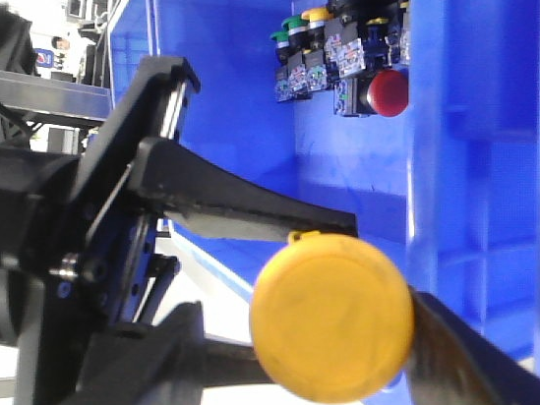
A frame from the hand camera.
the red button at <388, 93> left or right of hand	Right.
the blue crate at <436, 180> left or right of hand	Right.
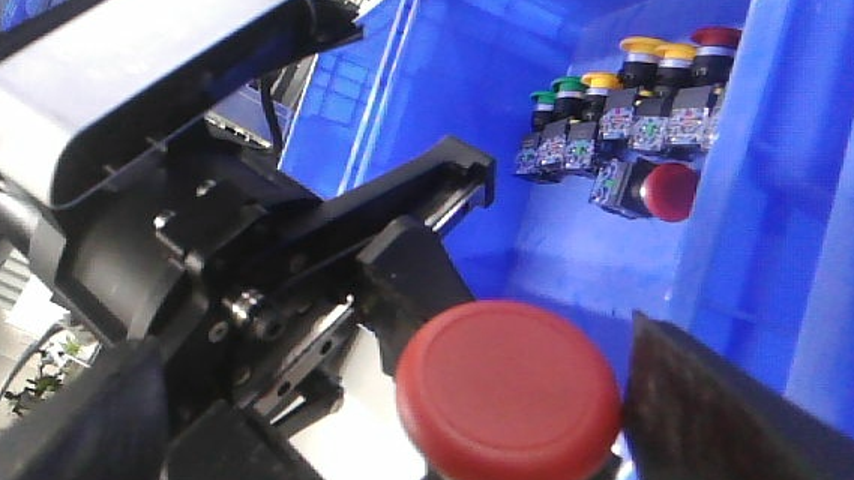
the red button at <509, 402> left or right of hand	Right.
